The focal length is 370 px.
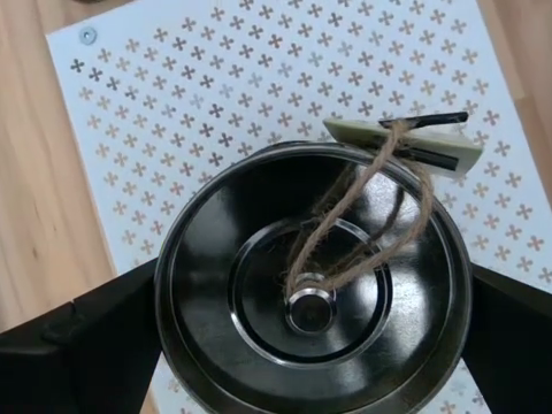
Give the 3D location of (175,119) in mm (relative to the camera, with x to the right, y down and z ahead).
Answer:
(-52, -46, 194)

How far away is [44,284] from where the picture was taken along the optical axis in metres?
0.34

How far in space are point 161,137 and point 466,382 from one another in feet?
0.64

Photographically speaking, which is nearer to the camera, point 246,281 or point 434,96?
point 246,281

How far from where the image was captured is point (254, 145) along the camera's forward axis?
0.626 ft

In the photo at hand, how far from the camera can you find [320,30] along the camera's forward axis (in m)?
0.19

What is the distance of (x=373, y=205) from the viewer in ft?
0.29

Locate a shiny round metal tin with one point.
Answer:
(312,276)

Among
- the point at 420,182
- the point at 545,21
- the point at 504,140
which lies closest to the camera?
the point at 420,182

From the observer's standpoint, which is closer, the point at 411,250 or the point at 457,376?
the point at 411,250

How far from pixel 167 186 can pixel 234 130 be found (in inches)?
1.79

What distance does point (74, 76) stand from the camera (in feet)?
0.65

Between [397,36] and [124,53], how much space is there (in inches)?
5.53

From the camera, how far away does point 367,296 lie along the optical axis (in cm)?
9.2

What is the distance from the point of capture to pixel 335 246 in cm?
9.1

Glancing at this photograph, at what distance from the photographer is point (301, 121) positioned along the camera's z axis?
0.19 metres

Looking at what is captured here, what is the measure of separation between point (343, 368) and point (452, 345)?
2.7 centimetres

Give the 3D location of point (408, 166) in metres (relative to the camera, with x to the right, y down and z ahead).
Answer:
(0.031, -0.009, 0.086)
